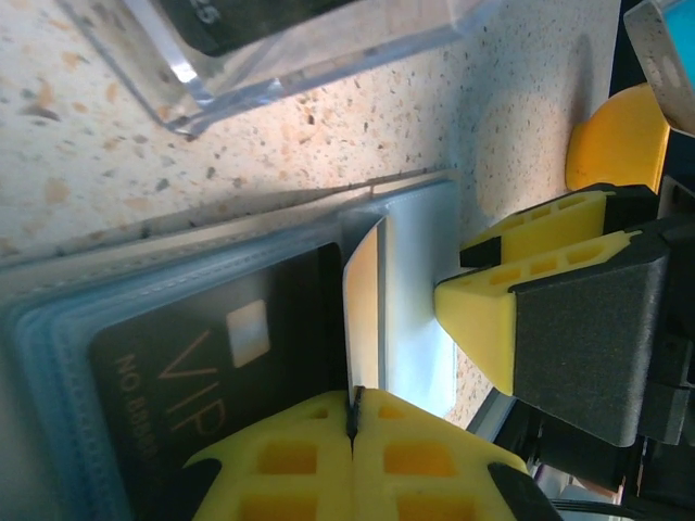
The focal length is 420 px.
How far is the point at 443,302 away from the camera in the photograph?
0.152 metres

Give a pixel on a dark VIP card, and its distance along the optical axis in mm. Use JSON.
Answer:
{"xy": [206, 364], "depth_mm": 83}

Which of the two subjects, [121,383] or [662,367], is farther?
[662,367]

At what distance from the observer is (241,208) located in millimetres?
86

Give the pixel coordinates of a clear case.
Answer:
[272, 54]

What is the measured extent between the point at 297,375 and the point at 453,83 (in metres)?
0.116

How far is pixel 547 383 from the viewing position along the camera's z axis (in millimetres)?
126

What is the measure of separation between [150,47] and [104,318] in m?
0.043

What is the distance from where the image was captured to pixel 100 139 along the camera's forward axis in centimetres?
6.3

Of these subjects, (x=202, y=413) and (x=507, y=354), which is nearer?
(x=202, y=413)

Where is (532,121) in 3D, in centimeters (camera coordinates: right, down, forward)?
(10.5, -7.8, 23.7)

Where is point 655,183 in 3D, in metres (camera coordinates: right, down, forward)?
(0.198, -0.049, 0.268)

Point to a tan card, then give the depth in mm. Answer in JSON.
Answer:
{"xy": [365, 289], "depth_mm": 122}

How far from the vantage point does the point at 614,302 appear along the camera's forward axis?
0.356 feet

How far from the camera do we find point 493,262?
0.173 meters

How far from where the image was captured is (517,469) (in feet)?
0.199

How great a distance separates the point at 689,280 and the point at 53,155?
13.8 centimetres

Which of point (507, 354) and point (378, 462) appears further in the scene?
point (507, 354)

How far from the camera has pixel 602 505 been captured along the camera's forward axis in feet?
0.982

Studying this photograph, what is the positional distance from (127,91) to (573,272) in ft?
0.369
